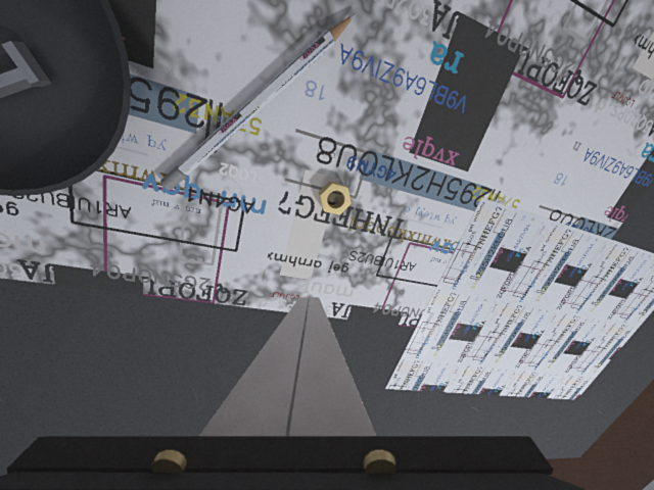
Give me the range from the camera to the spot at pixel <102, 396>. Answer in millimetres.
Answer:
215 mm
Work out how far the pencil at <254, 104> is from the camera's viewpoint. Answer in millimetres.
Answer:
147 mm
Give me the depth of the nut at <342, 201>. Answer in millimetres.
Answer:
180 mm
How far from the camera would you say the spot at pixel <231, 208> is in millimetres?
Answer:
174 mm
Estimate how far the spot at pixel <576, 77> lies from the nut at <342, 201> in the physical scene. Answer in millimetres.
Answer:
186 mm
